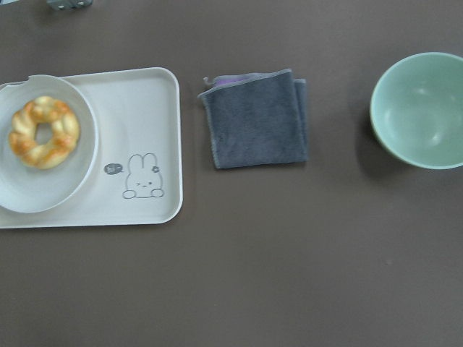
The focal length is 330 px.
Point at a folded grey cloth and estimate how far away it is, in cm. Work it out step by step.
Location: (255, 118)
Endpoints: (208, 123), (306, 114)
Span in pixels = √((306 − 208)² + (123 − 114)²) = 98 px
Real span ≈ 13.1 cm
Depth = focal length × real span ÷ span in pixels = 330 × 13.1 ÷ 98 = 44.1 cm
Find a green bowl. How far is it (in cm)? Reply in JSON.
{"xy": [419, 108], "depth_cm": 41.2}
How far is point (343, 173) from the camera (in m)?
0.428
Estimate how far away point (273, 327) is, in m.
0.418
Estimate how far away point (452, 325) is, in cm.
38.9
